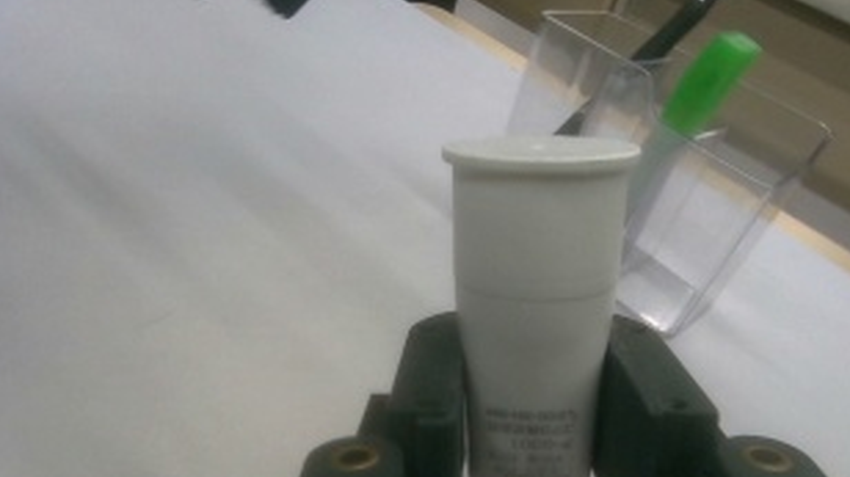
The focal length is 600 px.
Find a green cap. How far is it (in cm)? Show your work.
Location: (707, 81)
Edges: (691, 68), (727, 95)
Size in the image = √((727 - 691)² + (95 - 68)²) = 45 px
Physical size ≈ 1.8 cm
Distance = focal length · physical size / size in the image = 600 · 1.8 / 45 = 24.0 cm
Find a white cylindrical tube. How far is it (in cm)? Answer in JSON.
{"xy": [536, 183], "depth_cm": 7.3}
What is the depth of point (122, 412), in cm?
18.1
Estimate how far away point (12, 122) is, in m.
0.266
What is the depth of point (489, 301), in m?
0.080
